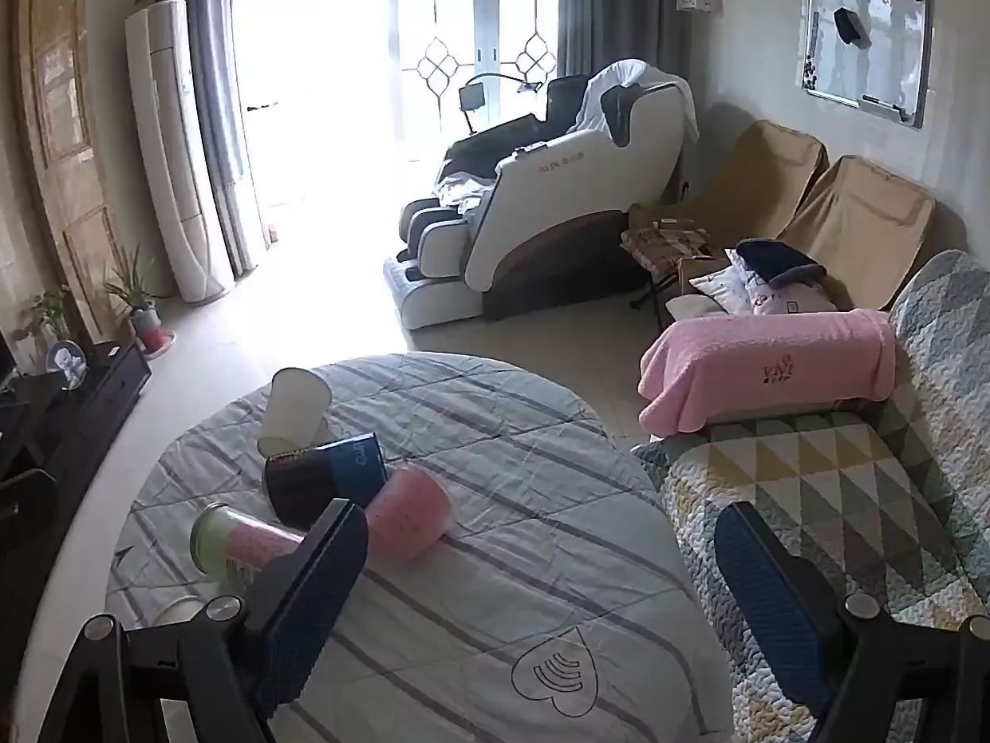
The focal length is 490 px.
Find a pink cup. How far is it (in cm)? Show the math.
Location: (412, 512)
Edges: (374, 498), (436, 541)
Span in pixels = sqrt((436 - 374)^2 + (541 - 498)^2) = 75 px
Real span: about 6.0 cm
Depth = focal length * real span / span in pixels = 490 * 6.0 / 75 = 39.2 cm
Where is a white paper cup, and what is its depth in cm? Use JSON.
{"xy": [301, 397], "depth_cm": 47.3}
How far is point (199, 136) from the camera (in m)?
1.914
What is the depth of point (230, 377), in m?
1.744
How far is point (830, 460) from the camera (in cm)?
90.3
